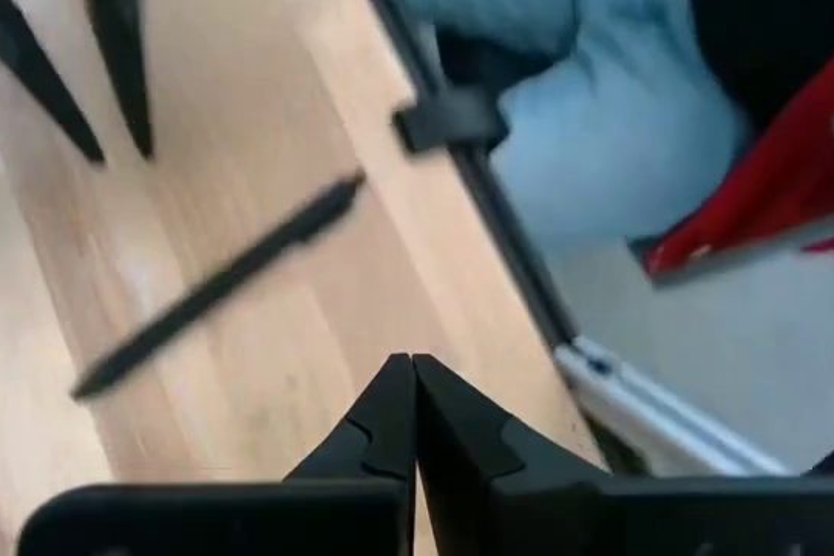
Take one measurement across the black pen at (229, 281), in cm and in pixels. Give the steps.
Physical size ≈ 14.4 cm
Edges: (76, 398), (364, 179)
Apparent size = √((364 − 76)² + (398 − 179)²) = 362 px
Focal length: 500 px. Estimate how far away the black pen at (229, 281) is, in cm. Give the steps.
Depth = focal length × physical size / apparent size = 500 × 14.4 / 362 = 19.9 cm
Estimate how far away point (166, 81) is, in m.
0.22
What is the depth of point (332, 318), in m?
0.21
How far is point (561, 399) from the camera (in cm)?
22.0
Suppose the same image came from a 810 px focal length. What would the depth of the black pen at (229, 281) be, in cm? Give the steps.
Depth = focal length × physical size / apparent size = 810 × 14.4 / 362 = 32.2 cm
